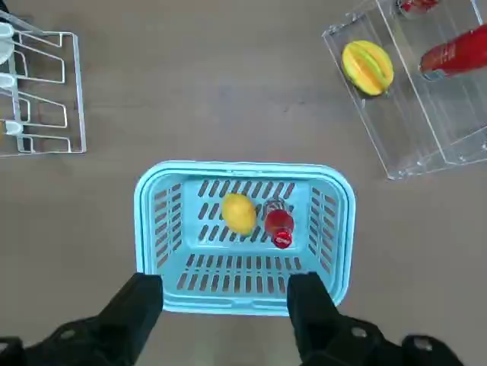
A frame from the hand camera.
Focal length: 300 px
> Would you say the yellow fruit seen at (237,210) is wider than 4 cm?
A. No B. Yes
B
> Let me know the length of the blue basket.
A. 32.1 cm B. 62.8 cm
A
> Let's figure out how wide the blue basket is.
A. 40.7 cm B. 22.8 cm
B
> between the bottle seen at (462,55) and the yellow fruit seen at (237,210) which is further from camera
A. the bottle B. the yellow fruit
B
